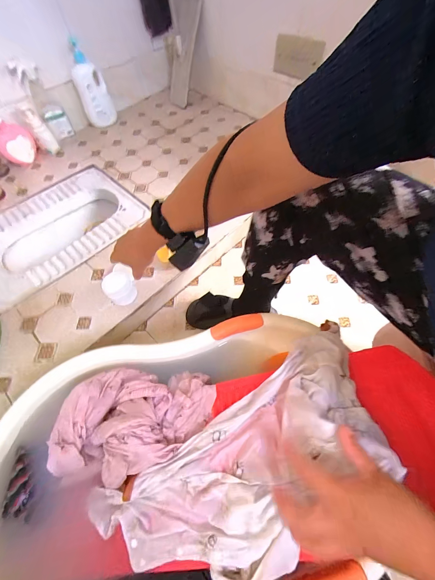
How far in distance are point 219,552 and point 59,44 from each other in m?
1.40

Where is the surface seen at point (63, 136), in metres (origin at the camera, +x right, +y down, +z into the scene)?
(-0.618, -0.619, 0.957)

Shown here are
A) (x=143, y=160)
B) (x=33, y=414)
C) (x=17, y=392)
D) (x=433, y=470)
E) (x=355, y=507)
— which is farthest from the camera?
(x=143, y=160)

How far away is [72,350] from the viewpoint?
56.1 centimetres

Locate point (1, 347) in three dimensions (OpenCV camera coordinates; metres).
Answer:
(-0.501, 0.133, 0.554)

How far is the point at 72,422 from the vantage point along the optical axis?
1.201 feet

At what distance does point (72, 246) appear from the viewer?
2.336 feet

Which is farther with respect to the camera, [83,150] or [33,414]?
[83,150]

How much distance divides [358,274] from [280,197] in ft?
0.59

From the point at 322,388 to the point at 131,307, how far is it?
0.47 meters

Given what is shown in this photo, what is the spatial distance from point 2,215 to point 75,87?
550mm

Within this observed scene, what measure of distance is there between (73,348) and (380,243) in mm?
640

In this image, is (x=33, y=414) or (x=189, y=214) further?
(x=33, y=414)

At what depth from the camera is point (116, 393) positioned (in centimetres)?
41.2

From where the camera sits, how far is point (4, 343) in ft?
1.83

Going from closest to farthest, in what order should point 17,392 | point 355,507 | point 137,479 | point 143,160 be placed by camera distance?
point 355,507
point 137,479
point 17,392
point 143,160

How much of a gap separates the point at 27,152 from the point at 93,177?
0.30m

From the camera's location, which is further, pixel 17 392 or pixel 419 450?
pixel 17 392

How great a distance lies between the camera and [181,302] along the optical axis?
2.274ft

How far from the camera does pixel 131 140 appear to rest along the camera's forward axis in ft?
3.27

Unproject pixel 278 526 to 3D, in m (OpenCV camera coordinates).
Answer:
(0.070, 0.274, 0.276)

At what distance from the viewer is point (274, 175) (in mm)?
240

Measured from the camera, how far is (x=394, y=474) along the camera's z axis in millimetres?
250
